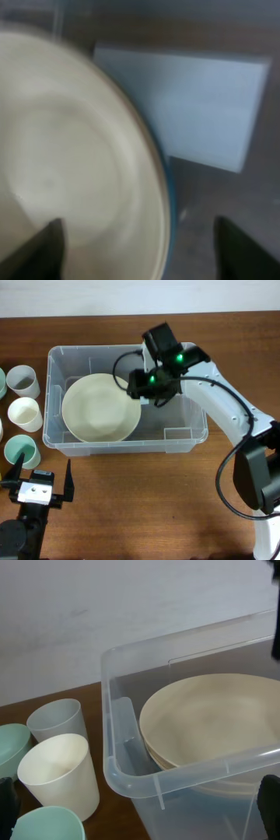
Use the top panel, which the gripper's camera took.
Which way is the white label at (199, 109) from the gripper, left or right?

Right.

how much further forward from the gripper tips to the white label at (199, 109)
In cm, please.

9.6 cm.

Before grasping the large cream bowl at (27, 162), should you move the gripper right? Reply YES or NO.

NO.

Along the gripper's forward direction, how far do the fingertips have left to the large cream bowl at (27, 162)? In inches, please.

4.7 in.

